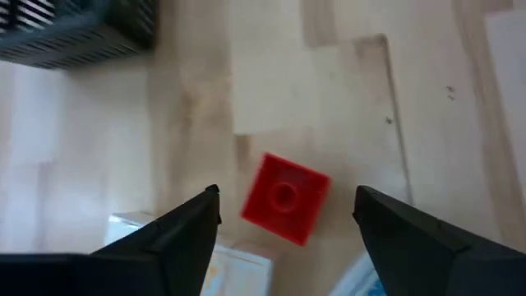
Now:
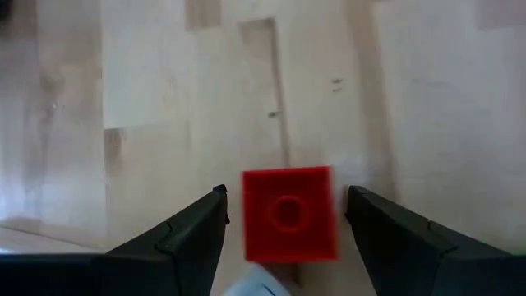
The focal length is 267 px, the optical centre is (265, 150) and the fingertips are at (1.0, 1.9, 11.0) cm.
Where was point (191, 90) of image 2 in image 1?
[311, 100]
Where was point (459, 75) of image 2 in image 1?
out of view
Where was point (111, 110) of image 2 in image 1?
[240, 118]
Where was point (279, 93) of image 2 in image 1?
[395, 102]
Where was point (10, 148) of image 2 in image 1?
[157, 152]
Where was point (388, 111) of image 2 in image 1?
[505, 115]
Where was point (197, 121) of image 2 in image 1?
[318, 127]
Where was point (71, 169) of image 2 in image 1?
[207, 168]
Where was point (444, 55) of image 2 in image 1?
out of view
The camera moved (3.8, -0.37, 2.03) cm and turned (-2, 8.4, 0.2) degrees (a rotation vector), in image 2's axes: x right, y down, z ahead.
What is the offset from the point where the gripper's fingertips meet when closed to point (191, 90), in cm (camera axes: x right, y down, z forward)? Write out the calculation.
In image 1: (311, 100)
Lens distortion: small
With the camera's turn undone = (311, 100) rotated by (2, -8.4, -0.2) degrees = (271, 91)
Shift in x = 271 - 191 = 80 px
Pixels from centre = 271 - 265 = 6 px
Depth = (focal length * move right - pixels from centre * move ahead) / shift = (267 * 3.8 - 6 * 2.03) / 80 = (1014.6 - 12.18) / 80 = 1002.42 / 80 = 12.5 cm
Right of the camera = (x - centre x) * depth / focal length = (191 - 265) * 12.5 / 267 = -3.5 cm
Down from the camera = (y - centre y) * depth / focal length = (90 - 150) * 12.5 / 267 = -2.8 cm
Offset = (right, down, depth) - fingertips = (-3.5, -2.8, 12.5) - (1.0, 1.9, 11.0) = (-4.5, -4.7, 1.5) cm
Between the fingers? no
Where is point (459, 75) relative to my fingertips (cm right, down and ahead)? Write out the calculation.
In image 1: out of view, so can't triangulate
Depth ~ 11.1 cm
Right of the camera ~ 8.2 cm
Down from the camera ~ -3.2 cm
Offset = (right, down, depth) - fingertips = (8.2, -3.2, 11.1) - (1.0, 1.9, 11.0) = (7.2, -5.1, 0.1) cm
Between the fingers? no
